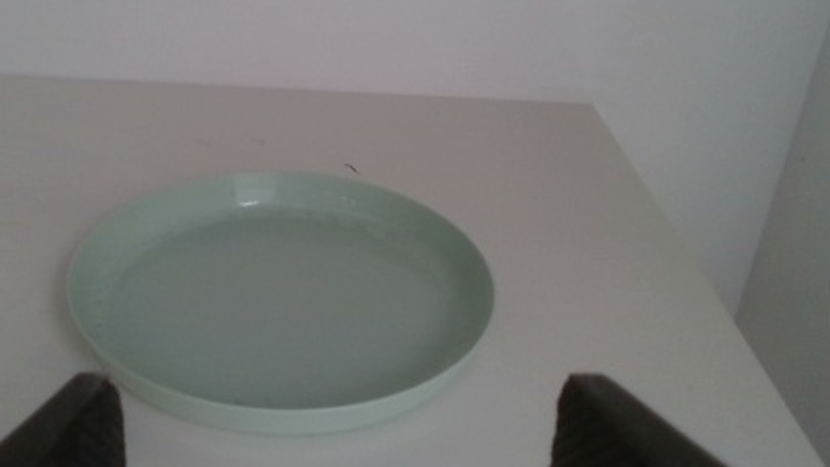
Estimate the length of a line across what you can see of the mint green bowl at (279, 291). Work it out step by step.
Real span ~ 18.1 cm
Edge pixels: (70, 303), (490, 303)
Span in pixels = 490 - 70 = 420 px
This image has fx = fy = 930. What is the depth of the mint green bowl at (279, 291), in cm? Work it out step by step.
Depth = focal length * real span / span in pixels = 930 * 18.1 / 420 = 40.1 cm
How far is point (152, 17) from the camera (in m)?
0.630
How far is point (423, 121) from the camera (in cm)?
61.5
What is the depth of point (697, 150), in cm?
67.5
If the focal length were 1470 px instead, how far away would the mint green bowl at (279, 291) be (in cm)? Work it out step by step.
Depth = focal length * real span / span in pixels = 1470 * 18.1 / 420 = 63.4 cm
